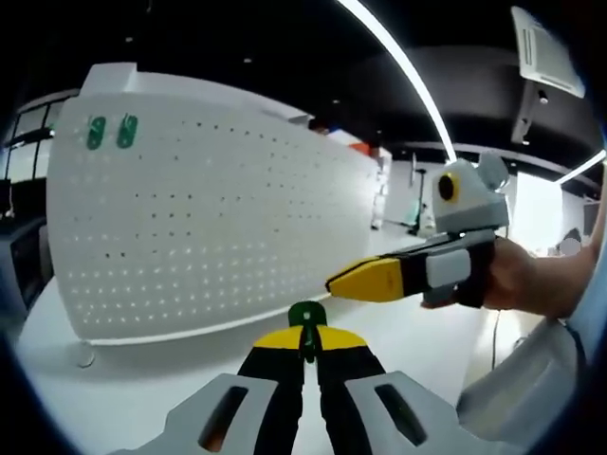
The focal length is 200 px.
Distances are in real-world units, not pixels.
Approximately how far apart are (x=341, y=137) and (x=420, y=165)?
262.2 cm

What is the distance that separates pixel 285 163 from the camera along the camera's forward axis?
0.334m

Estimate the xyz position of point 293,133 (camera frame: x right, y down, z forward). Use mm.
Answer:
(-24, -176, 329)

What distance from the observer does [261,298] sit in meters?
0.358

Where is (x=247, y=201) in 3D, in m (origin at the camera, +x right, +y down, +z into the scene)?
(-0.093, -0.047, 0.303)

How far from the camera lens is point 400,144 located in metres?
4.319

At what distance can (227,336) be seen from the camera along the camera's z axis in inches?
11.56

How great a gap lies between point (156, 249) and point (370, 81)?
3.125 meters

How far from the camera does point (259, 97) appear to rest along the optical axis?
2.452 meters

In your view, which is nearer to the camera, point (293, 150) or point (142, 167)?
point (142, 167)

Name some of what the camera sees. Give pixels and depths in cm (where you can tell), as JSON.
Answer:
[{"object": "white perforated mounting plate", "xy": [209, 217], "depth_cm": 26.6}, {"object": "white table", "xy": [123, 379]}, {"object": "small green hook assembly", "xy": [307, 314], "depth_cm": 12.1}]

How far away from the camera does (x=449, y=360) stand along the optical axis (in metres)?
0.241

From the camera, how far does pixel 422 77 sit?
174.8 cm

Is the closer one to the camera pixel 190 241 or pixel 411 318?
pixel 190 241

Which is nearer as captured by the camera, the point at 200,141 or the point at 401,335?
the point at 200,141

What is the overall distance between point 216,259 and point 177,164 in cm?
15.3

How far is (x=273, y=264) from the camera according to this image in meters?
0.363

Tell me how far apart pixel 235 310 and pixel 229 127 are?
304 millimetres
